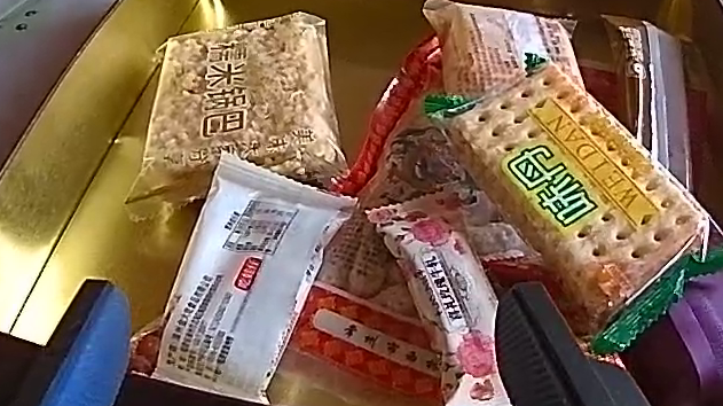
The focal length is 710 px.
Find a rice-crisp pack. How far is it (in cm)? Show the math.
Position in the image: (238, 101)
Edges: (148, 120), (331, 97)
Size in pixels = sqrt((331 - 148)**2 + (120 - 97)**2) = 184 px
Actual size ~ 7.5 cm
Distance from the camera = focal length * actual size / size in pixels = 710 * 7.5 / 184 = 28.9 cm
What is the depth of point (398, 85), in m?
0.30
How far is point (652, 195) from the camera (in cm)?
20.4
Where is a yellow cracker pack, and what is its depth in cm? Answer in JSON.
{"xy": [578, 186], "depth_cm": 21.1}
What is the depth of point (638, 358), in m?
0.19
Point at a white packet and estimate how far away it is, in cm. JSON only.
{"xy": [250, 271], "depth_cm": 21.5}
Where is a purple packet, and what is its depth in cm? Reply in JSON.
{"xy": [708, 333], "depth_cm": 18.1}
